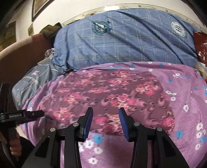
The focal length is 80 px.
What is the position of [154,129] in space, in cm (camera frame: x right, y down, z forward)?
(5.3, 4.5, 6.6)

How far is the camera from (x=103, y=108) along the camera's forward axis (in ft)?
0.617

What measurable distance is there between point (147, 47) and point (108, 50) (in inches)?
8.89

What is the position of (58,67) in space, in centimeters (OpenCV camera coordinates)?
(-36.8, -16.4, 53.8)

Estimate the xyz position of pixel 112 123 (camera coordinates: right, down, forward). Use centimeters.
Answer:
(1.5, 7.2, 14.9)

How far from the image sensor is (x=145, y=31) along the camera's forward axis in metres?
0.317

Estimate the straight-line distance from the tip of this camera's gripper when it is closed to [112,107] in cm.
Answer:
6.1

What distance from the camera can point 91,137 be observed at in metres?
0.150

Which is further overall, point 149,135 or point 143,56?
point 143,56

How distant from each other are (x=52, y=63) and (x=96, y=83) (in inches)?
20.17

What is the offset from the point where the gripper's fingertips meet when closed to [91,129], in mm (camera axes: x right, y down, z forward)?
(-28, 50, 20)

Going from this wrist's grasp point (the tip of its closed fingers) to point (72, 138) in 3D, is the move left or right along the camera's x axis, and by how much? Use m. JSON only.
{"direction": "left", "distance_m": 0.030}

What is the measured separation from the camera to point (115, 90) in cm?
23.4

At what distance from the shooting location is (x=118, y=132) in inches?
5.47

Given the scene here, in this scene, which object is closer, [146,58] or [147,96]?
[147,96]

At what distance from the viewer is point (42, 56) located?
58.3cm

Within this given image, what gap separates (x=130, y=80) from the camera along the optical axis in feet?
0.841

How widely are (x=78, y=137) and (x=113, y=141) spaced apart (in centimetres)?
10.4

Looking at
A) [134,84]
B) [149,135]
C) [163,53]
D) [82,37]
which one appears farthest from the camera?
[82,37]

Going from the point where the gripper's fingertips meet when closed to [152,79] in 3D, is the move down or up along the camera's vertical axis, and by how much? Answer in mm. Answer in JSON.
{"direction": "up", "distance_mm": 65}

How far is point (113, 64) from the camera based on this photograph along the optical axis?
16.70 inches

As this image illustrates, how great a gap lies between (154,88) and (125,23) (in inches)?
16.29

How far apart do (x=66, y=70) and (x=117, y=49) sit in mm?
382

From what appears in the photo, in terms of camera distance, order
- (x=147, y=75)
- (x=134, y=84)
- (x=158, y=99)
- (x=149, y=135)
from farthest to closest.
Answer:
1. (x=147, y=75)
2. (x=134, y=84)
3. (x=158, y=99)
4. (x=149, y=135)

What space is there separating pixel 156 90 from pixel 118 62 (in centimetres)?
29.7

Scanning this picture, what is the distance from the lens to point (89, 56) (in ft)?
1.539
